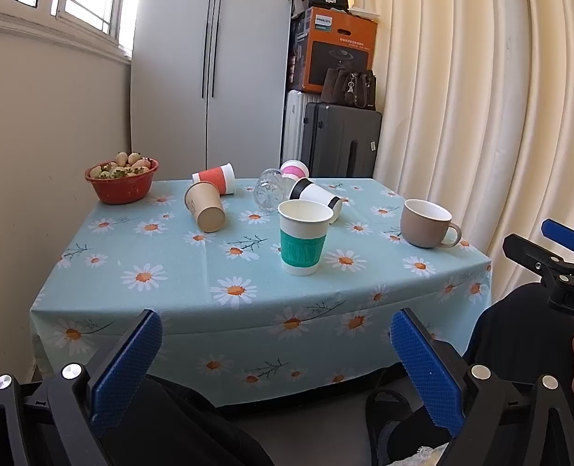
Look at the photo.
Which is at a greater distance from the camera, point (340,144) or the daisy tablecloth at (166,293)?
point (340,144)
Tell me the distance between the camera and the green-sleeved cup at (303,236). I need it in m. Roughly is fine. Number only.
0.4
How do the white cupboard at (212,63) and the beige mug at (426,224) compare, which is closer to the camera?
beige mug
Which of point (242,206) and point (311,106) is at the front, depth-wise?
point (242,206)
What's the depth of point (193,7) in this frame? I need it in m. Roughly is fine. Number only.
1.3
